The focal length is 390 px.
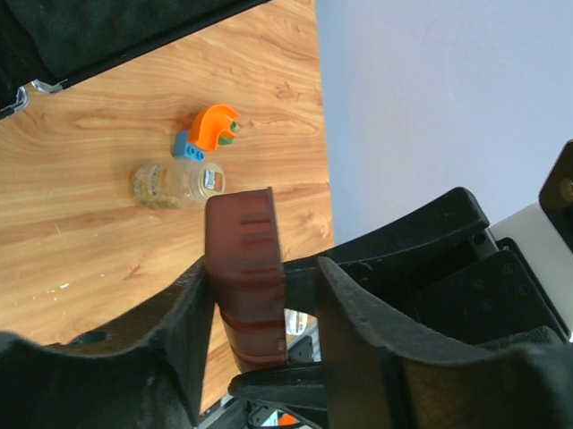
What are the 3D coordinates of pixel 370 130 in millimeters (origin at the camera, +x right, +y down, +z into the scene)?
(174, -176, 823)

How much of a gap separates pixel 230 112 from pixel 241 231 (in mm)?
396

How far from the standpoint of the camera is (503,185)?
716mm

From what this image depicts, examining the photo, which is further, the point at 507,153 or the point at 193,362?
the point at 507,153

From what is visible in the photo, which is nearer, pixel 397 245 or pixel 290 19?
pixel 397 245

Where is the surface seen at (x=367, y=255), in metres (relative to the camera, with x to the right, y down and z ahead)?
(0.037, 0.019, 0.182)

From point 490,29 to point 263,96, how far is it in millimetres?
423

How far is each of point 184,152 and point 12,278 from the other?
0.216m

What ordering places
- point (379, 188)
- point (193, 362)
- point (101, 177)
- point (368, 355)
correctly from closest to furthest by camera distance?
point (368, 355) < point (193, 362) < point (101, 177) < point (379, 188)

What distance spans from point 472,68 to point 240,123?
0.450m

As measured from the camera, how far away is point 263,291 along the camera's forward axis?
0.118 m

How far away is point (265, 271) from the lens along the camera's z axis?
115 millimetres

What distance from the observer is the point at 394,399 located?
6.3cm

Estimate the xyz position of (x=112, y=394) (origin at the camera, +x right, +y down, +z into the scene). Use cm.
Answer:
(-2.4, 2.5, 5.1)

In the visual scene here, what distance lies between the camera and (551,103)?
2.179 feet

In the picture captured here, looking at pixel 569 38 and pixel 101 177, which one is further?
pixel 569 38

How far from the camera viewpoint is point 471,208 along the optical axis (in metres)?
0.176

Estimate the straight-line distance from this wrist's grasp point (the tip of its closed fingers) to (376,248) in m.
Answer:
0.060

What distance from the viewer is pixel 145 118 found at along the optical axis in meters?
0.418

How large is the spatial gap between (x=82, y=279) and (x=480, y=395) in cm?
37.4

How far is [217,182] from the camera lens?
1.226 ft

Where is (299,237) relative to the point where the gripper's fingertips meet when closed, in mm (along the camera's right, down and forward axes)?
(31, 23, 562)

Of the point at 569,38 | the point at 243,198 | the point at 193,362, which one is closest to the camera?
the point at 193,362

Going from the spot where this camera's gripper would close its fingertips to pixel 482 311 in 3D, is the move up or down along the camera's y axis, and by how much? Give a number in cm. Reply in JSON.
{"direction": "down", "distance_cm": 2.3}

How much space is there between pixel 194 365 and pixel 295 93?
0.660 m

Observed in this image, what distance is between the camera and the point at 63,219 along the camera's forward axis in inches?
13.26

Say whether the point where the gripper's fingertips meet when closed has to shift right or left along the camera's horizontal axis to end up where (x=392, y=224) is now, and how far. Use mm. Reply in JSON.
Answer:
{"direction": "right", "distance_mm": 59}
